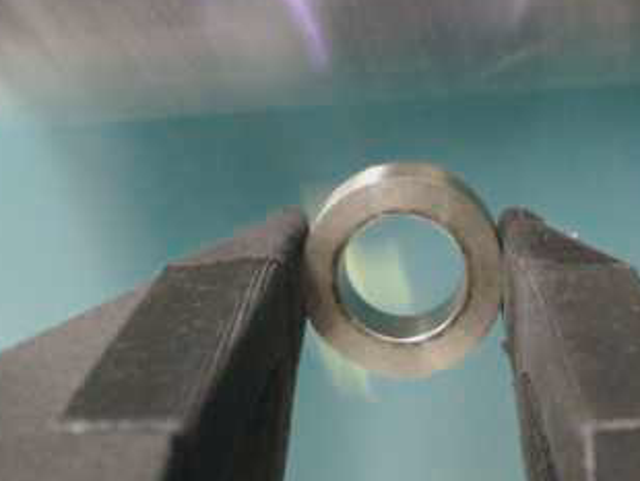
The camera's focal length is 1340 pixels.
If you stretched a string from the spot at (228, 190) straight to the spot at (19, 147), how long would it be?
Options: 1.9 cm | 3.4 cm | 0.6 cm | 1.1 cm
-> 3.4 cm
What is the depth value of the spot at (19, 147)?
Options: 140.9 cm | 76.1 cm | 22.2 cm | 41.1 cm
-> 22.2 cm
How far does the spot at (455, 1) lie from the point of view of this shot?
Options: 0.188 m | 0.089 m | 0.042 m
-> 0.188 m
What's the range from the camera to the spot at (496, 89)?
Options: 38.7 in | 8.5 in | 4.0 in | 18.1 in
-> 8.5 in
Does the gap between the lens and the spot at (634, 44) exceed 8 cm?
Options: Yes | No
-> Yes
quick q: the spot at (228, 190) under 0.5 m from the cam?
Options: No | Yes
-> Yes
